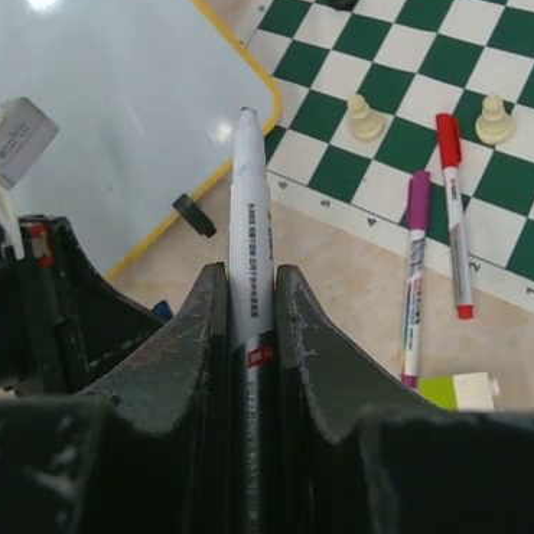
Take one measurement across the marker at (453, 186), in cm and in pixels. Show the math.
Physical size ≈ 14.0 cm
Endpoints: (446, 112), (466, 318)
Apparent size = √((466 - 446)² + (318 - 112)²) = 207 px
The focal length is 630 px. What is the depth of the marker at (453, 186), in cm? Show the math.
Depth = focal length × physical size / apparent size = 630 × 14.0 / 207 = 42.6 cm
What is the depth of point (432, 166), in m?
0.431
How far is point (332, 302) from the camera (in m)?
0.420
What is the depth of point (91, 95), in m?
0.428
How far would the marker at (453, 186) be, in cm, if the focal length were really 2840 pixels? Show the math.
Depth = focal length × physical size / apparent size = 2840 × 14.0 / 207 = 192.1 cm
